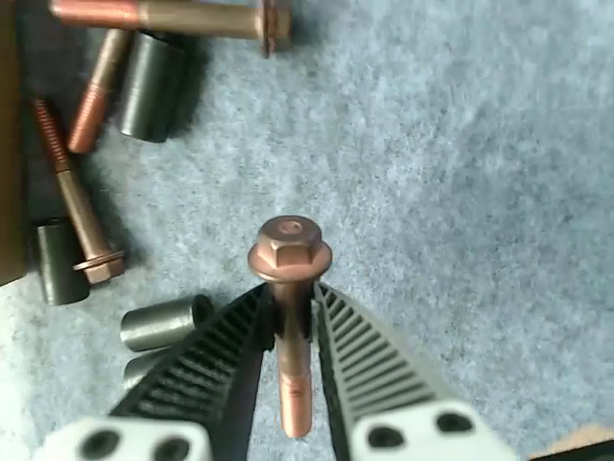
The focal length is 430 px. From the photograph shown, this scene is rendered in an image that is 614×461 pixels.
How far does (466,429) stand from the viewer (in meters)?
0.076

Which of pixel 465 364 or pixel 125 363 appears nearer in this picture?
pixel 465 364

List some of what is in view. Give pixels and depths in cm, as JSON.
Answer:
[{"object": "bolt", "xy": [291, 251], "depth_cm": 11.1}]

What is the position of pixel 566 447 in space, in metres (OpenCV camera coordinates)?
(0.100, 0.083, 0.166)

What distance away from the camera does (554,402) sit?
0.533ft

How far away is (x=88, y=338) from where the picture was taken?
19.8cm

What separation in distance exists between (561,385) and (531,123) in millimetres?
97

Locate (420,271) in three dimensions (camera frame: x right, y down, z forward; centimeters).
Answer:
(4.2, 1.5, 16.0)

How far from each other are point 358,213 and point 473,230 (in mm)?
41

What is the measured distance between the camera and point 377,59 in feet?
0.474

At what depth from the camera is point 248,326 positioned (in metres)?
0.110

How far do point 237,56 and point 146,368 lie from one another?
128 millimetres

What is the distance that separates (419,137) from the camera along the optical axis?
14.9cm

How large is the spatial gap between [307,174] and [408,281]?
55 millimetres

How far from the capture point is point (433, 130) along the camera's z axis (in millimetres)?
147

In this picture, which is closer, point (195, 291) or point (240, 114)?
point (240, 114)

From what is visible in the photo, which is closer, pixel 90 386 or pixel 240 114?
pixel 240 114

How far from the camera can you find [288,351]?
12.9 centimetres
